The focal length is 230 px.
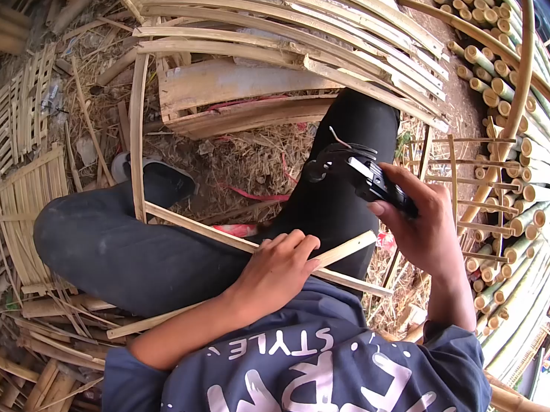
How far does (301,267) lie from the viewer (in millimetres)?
287

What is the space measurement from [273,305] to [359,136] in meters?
0.271

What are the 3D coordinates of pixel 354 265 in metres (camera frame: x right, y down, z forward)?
(0.141, 0.104, 0.380)

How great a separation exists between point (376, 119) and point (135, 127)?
38.0 cm

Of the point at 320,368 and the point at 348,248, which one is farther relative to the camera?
the point at 348,248

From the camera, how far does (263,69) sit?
370mm

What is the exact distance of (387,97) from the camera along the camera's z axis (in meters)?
0.300

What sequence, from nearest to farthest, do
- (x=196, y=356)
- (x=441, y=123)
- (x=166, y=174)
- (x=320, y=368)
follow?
(x=320, y=368), (x=196, y=356), (x=441, y=123), (x=166, y=174)

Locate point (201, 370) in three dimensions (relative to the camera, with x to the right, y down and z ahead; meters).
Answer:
(-0.081, 0.182, 0.196)

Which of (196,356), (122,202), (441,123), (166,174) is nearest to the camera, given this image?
(196,356)

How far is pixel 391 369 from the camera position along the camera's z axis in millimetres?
167

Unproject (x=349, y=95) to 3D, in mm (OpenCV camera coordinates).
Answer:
(122, -183, 331)

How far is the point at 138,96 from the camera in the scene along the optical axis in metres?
0.285

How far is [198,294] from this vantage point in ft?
1.197

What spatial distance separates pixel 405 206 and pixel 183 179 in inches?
22.68

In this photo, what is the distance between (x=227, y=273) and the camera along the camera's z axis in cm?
39.4

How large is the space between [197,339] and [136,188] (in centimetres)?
27.6

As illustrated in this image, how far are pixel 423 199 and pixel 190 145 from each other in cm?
69.0

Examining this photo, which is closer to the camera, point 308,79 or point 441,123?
point 441,123

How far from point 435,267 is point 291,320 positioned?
19.9 centimetres

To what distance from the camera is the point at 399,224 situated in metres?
0.197

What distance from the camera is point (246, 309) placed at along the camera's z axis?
262 millimetres
